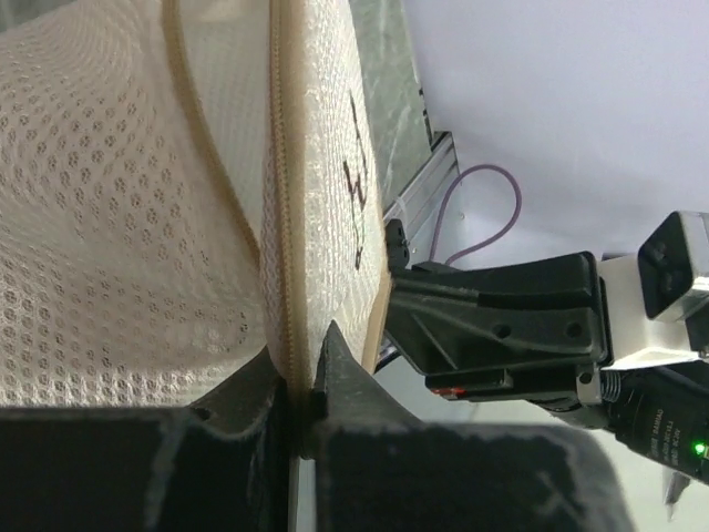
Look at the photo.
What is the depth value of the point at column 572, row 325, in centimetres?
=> 23.4
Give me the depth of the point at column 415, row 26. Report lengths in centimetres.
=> 62.3
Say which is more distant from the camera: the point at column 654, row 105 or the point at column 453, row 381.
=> point at column 654, row 105
